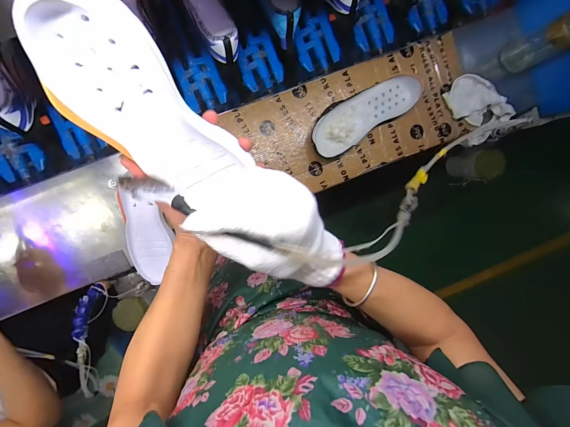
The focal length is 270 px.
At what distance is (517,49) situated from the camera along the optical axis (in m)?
0.565

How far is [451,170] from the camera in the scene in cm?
77.1

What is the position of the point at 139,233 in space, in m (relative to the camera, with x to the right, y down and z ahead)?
(-0.307, 0.043, 0.564)

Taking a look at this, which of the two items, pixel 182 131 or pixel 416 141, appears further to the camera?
pixel 416 141

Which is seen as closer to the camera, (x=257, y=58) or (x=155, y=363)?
(x=155, y=363)

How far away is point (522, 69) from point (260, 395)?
800mm

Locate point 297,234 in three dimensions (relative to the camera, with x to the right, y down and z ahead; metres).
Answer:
(0.010, 0.016, 0.204)

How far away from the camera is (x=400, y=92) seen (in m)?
0.572

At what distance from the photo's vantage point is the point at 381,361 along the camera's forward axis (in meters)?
0.220

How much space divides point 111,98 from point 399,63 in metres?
0.580

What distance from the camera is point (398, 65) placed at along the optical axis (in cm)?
57.9

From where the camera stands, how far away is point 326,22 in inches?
23.40

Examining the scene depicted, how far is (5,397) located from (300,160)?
709mm

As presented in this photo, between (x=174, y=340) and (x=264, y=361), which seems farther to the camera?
(x=174, y=340)

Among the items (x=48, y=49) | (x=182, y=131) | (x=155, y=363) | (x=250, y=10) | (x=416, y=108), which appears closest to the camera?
(x=48, y=49)

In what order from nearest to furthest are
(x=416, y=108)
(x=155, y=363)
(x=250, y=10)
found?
1. (x=155, y=363)
2. (x=250, y=10)
3. (x=416, y=108)

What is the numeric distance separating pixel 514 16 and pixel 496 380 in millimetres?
730

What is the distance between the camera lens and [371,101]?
575 mm

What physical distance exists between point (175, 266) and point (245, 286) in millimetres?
105

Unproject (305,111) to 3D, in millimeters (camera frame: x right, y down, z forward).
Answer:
(44, -222, 580)

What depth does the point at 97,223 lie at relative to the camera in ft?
1.874

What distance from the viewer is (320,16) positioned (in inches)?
23.13

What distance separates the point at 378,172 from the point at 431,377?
686mm
